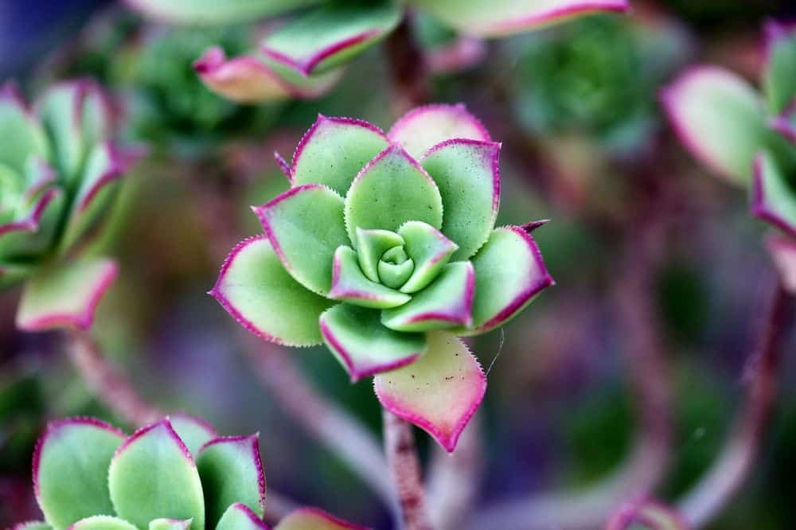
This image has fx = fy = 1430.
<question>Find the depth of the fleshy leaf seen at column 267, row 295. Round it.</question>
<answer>around 31 cm</answer>
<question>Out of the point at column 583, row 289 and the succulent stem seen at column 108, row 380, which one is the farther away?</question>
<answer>the point at column 583, row 289</answer>
